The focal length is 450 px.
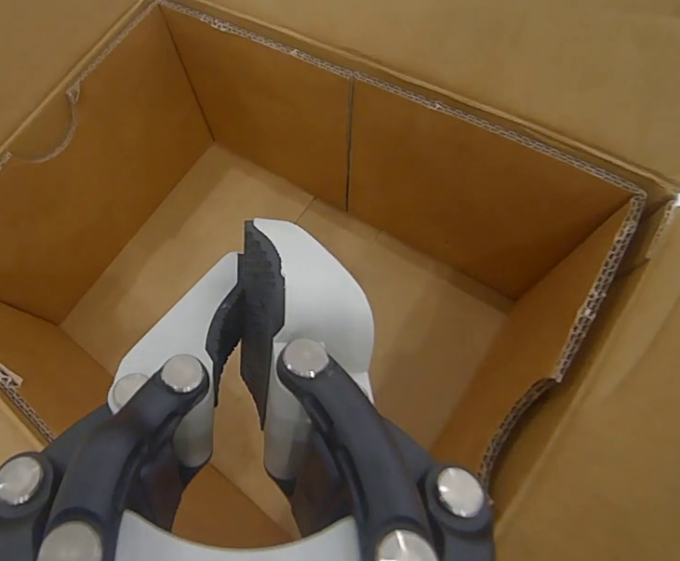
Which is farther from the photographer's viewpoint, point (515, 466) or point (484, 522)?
point (515, 466)

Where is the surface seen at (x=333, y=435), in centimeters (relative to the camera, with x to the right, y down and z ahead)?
(-0.2, 2.6, 7.7)

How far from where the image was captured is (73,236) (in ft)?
0.998

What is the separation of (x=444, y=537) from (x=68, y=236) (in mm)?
324

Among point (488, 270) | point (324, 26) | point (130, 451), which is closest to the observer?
point (130, 451)

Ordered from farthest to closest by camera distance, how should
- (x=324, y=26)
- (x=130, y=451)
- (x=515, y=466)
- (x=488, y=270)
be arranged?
(x=488, y=270), (x=324, y=26), (x=515, y=466), (x=130, y=451)

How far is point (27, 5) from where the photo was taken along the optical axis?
205 millimetres

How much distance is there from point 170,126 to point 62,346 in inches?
7.56

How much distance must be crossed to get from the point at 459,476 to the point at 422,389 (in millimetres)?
260

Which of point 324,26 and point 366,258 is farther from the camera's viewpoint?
point 366,258

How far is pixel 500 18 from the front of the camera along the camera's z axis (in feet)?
0.642

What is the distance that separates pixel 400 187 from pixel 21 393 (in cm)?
24.9

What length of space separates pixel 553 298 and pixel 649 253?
0.055 metres

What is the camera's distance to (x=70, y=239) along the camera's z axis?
0.990ft

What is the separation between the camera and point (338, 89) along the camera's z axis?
25.0 cm

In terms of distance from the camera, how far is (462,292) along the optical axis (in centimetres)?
35.4

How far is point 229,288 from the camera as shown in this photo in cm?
10.9

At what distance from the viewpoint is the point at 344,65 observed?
0.235 meters

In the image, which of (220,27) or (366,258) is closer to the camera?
(220,27)

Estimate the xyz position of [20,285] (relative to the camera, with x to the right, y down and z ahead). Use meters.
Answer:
(-0.230, 0.006, 0.281)

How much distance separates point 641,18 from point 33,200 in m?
0.326

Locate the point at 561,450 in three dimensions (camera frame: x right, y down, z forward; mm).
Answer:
(73, 58, 167)

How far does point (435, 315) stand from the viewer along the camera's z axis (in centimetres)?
34.9
